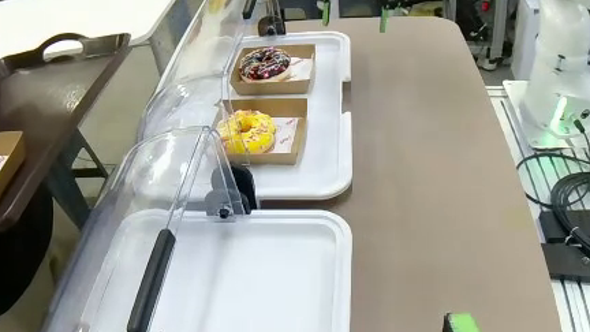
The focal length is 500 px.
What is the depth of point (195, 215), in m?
0.640
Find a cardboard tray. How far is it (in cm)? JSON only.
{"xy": [298, 86], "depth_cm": 82.8}
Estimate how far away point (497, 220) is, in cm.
58.9
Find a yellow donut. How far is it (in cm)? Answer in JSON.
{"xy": [250, 130], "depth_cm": 72.9}
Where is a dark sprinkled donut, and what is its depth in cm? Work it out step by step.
Position in the image: (265, 63)
Opposite edges: (241, 72), (289, 56)
Size in pixels = sqrt((289 - 241)^2 + (72 - 56)^2) = 51 px
Actual size: about 9.2 cm
Distance = focal length * actual size / size in pixels = 500 * 9.2 / 51 = 90.2 cm
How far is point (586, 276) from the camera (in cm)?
64.6
